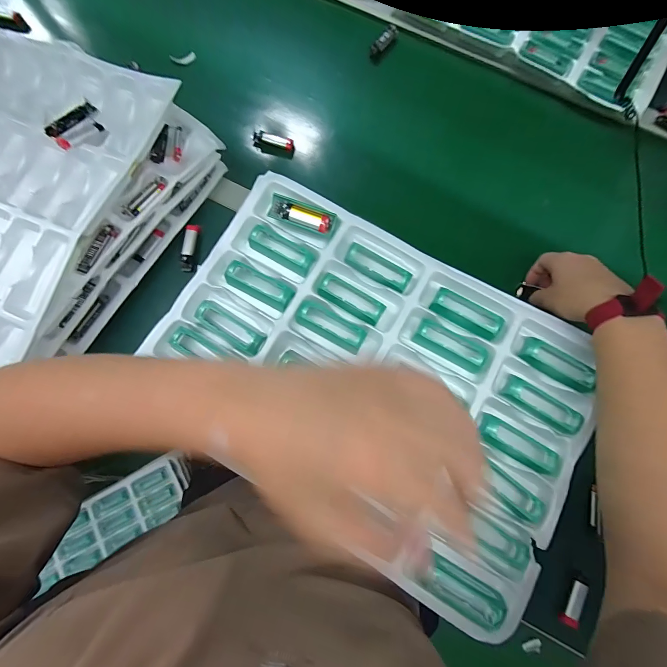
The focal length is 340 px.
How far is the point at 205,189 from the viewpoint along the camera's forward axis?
1.651 feet

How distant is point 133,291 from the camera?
0.47 meters

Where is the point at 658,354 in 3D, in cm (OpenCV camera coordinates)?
(28.7, 1.9, 29.8)

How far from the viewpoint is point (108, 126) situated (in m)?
0.44

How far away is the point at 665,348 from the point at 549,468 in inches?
5.94

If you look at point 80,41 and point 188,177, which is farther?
point 80,41

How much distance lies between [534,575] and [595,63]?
2.496 ft

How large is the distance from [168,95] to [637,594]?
67.9 cm

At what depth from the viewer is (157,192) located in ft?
1.47

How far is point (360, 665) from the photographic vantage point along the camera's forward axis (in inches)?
8.09

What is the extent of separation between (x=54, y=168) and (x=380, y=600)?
0.60 m

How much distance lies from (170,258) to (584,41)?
76.8 centimetres

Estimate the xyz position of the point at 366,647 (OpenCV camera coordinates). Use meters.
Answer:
(0.021, 0.204, 0.219)

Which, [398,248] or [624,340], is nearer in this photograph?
[624,340]

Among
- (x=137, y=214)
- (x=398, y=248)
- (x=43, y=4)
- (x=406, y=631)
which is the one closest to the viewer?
(x=406, y=631)

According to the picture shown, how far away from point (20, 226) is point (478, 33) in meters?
0.76

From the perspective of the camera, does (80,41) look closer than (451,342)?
No

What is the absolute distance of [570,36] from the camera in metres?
0.57

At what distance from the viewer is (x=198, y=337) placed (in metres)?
0.38

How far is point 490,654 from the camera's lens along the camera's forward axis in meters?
0.56

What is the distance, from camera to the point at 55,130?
1.374 feet

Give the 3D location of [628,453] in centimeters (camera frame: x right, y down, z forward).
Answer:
(25.3, 10.3, 28.9)

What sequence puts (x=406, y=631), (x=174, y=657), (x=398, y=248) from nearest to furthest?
(x=174, y=657), (x=406, y=631), (x=398, y=248)
